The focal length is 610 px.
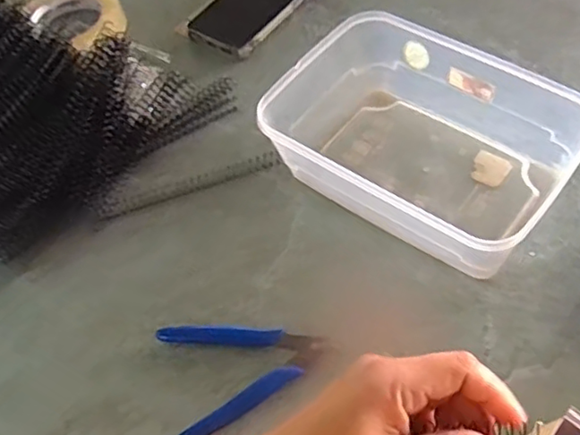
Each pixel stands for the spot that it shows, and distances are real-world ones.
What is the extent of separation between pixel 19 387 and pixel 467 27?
20.62 inches

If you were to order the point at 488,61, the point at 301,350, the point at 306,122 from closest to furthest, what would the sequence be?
the point at 301,350, the point at 488,61, the point at 306,122

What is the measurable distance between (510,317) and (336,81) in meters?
0.260

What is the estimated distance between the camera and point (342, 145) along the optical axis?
54.0 centimetres

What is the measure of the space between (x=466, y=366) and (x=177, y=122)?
40.4cm

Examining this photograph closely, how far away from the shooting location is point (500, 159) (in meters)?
0.500

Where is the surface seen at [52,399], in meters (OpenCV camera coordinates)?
(-0.167, 0.133, 0.468)

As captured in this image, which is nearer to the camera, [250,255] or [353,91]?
[250,255]

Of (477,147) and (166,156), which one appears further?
(166,156)

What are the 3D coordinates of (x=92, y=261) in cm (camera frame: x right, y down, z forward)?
(-15.5, 3.8, 52.8)

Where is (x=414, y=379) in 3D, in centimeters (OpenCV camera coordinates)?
(5.5, 7.2, 25.9)

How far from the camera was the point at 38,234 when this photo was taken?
54.6cm

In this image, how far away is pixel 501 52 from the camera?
0.587 metres

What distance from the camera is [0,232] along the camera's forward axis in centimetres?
54.3

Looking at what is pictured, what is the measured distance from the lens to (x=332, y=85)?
0.551 metres

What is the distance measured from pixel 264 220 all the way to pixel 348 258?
0.266 feet

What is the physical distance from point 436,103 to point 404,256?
0.580ft

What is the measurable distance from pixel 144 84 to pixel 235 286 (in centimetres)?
21.4

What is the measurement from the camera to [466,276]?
1.450ft

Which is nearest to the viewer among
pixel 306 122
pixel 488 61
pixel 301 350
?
pixel 301 350

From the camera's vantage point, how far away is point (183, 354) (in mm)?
461

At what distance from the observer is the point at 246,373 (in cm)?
43.5
